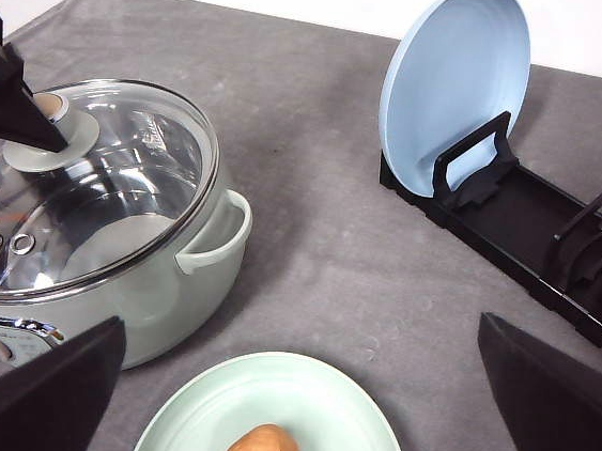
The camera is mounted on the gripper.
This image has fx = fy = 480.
### Judging from the image, how far is the point at (87, 357) from the point at (528, 398)?
A) 3.4 in
B) 6.2 in
A)

### Which one is closer up, the point at (296, 328) or the point at (528, 398)?
A) the point at (528, 398)
B) the point at (296, 328)
A)

### What is the distance between the camera and the point at (354, 258)?
A) 9.7 in
B) 4.9 in
C) 19.1 in
C)

### camera to the point at (469, 224) distance pls
A) 18.6 in
B) 8.9 in
A)

### Range to the point at (52, 366)?
A) 1.7 in
B) 3.6 in
B)

### When you look at this photo, can you tell me which of the two, the point at (87, 357) or the point at (164, 11), is positioned farther away from the camera that took it?
A) the point at (164, 11)
B) the point at (87, 357)
A)

### How much is the distance from the point at (52, 366) to the point at (296, 328)?
A) 14.1 in
B) 8.1 in
C) 24.5 in
D) 42.7 in
A)

